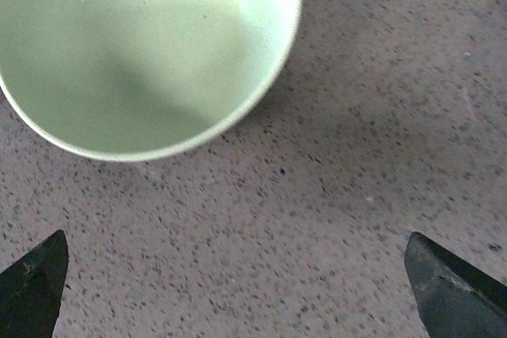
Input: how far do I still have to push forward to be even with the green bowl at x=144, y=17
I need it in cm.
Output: 15.5 centimetres
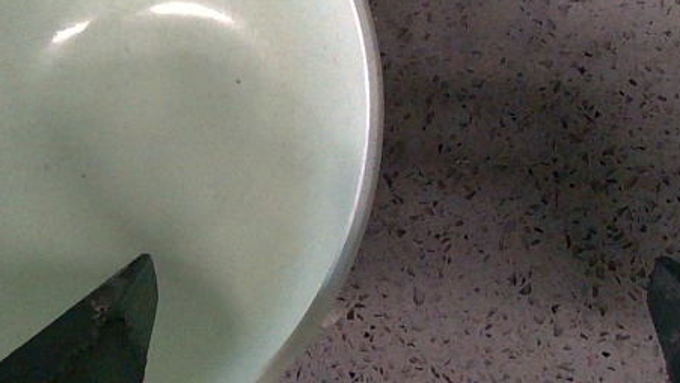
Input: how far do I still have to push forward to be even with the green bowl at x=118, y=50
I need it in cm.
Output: 8.4 centimetres
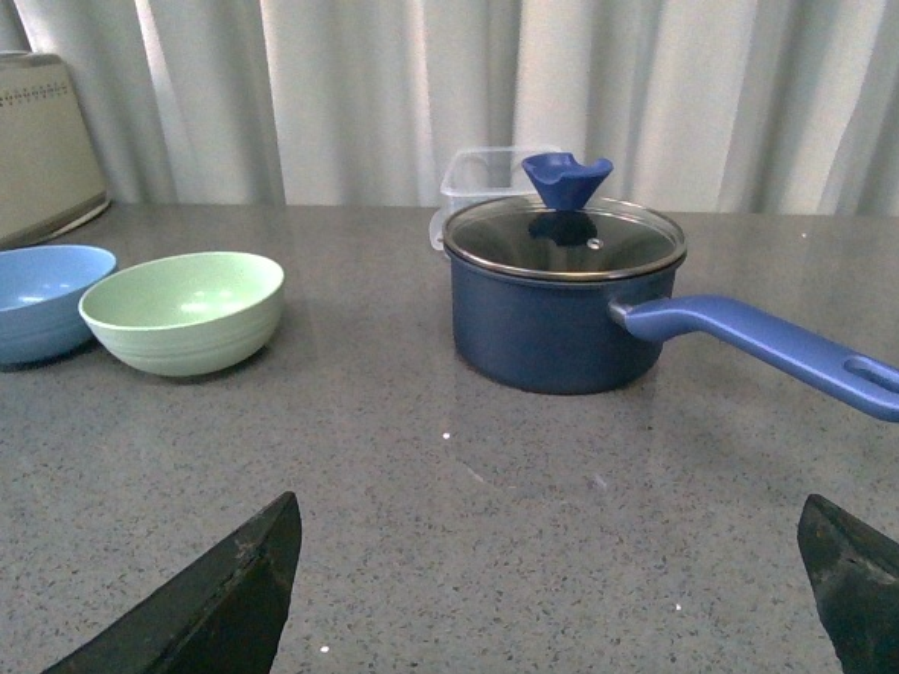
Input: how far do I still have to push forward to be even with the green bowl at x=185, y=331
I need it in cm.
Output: 27.2 centimetres
